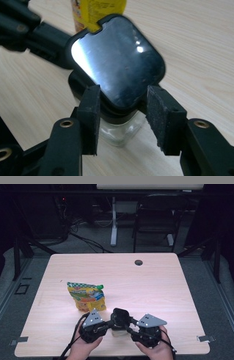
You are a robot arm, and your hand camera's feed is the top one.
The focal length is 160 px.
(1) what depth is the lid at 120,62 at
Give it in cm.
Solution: The camera is 12.9cm from the lid at 120,62.
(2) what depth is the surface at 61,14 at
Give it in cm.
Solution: The camera is 39.2cm from the surface at 61,14.
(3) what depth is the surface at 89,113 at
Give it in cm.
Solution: The camera is 7.2cm from the surface at 89,113.
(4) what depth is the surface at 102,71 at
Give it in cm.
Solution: The camera is 12.3cm from the surface at 102,71.
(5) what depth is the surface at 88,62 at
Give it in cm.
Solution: The camera is 12.1cm from the surface at 88,62.
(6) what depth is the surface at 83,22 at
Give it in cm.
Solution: The camera is 26.6cm from the surface at 83,22.
